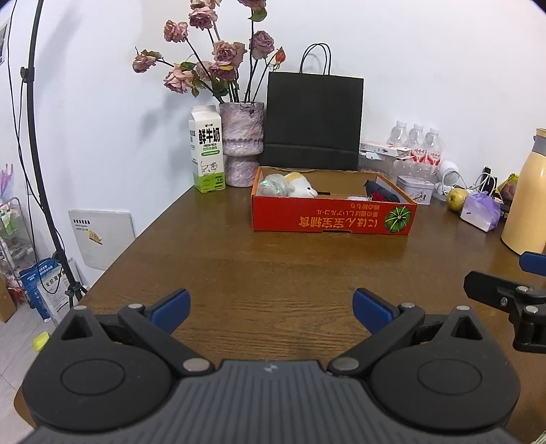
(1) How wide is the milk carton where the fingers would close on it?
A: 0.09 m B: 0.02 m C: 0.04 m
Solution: A
